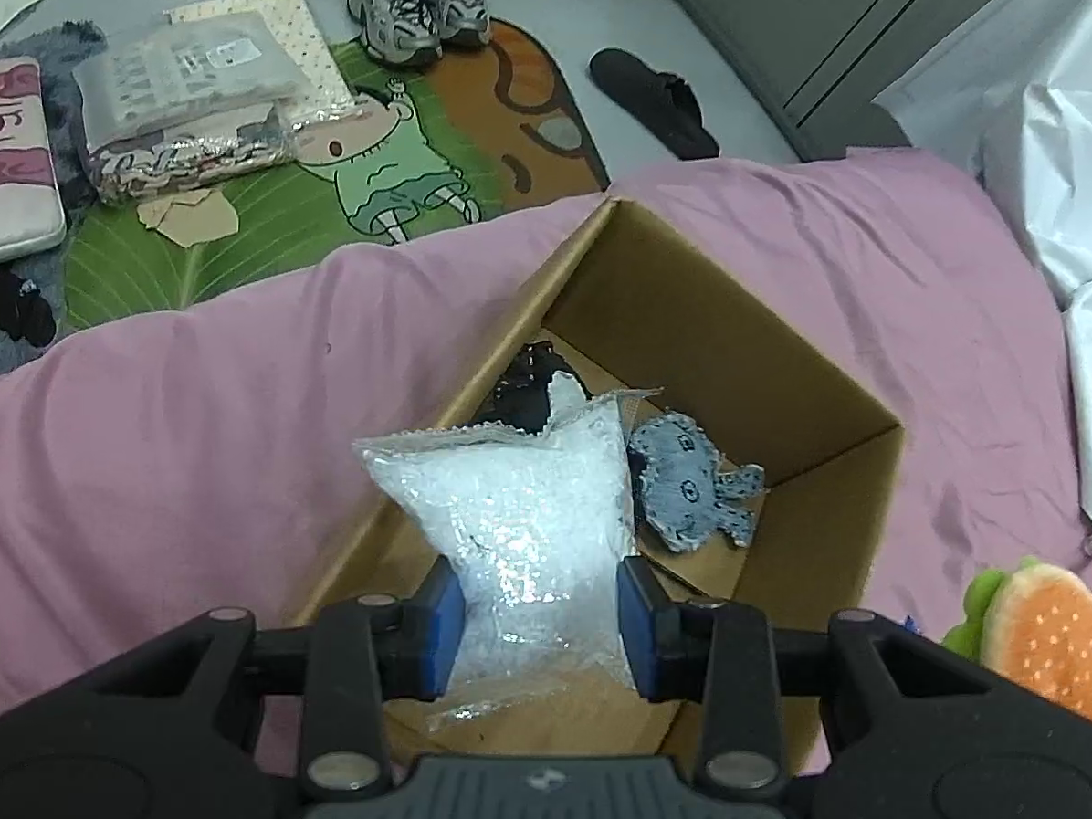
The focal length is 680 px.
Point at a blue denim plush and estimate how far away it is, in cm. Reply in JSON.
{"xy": [687, 485], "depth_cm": 27.3}
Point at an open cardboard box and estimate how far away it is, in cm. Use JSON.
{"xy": [742, 340], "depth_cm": 25.1}
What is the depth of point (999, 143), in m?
0.53
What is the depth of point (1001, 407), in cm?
41.4
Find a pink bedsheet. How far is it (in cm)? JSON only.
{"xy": [140, 439], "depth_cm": 22.3}
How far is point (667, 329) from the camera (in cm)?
26.6
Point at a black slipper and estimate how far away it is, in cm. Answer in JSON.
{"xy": [650, 98], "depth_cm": 103.7}
